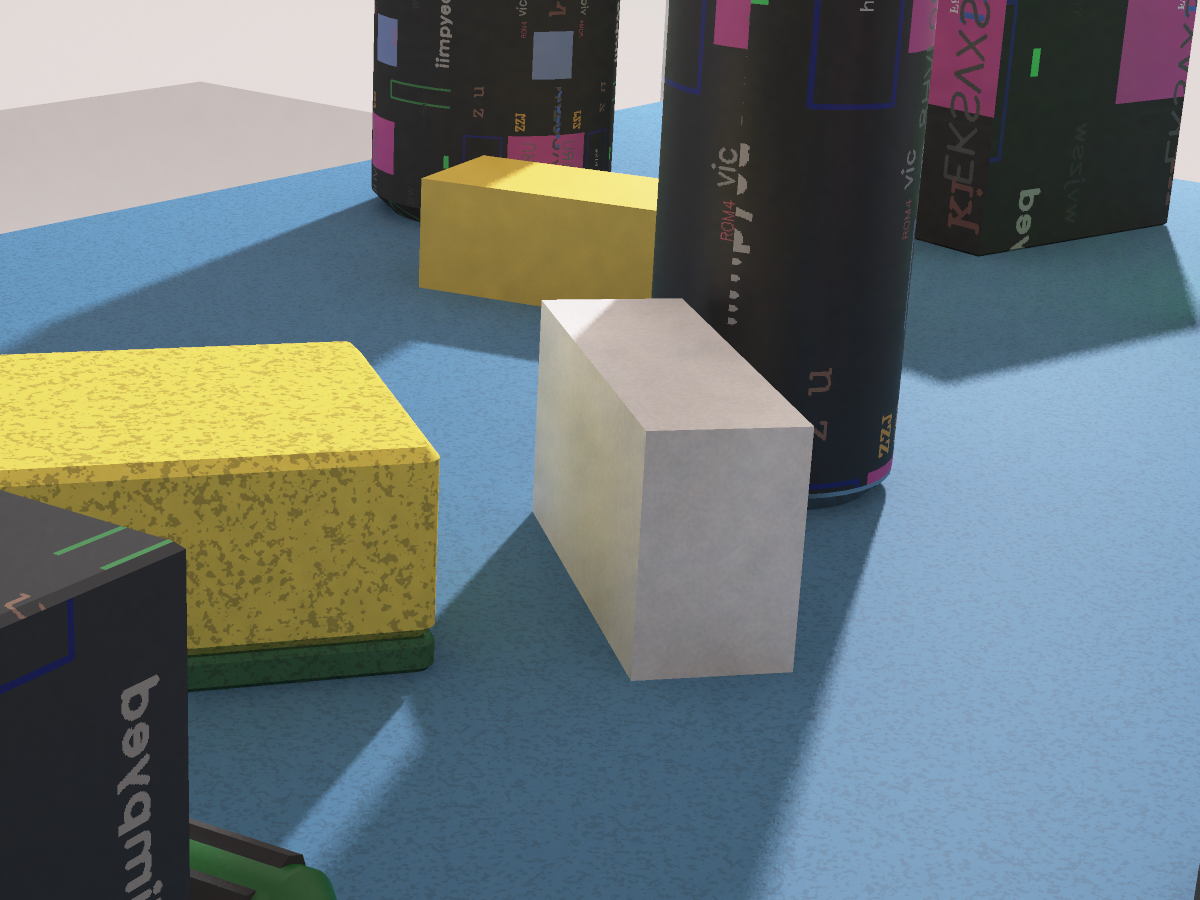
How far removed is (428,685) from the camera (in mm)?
352

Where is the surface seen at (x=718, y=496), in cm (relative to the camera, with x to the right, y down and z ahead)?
(1.9, 0.8, 35.1)

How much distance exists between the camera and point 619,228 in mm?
567

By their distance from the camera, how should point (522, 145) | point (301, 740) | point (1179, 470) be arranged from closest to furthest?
point (301, 740)
point (1179, 470)
point (522, 145)

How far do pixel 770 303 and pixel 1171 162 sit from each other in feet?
1.111

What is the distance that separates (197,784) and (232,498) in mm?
46

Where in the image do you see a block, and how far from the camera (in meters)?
[671, 487], 0.348 meters

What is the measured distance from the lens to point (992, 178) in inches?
25.88

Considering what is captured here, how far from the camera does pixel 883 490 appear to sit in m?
0.455

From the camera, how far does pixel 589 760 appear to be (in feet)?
1.082

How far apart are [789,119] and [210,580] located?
0.480 feet

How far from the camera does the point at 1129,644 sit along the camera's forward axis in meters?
0.383

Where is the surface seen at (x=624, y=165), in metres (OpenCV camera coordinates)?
(0.009, -0.102, 0.773)

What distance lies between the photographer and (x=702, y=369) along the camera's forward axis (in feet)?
1.241

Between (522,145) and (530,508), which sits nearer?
(530,508)

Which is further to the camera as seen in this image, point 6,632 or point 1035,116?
point 1035,116

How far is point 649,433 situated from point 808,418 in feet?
0.301

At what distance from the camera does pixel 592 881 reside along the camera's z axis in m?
0.296
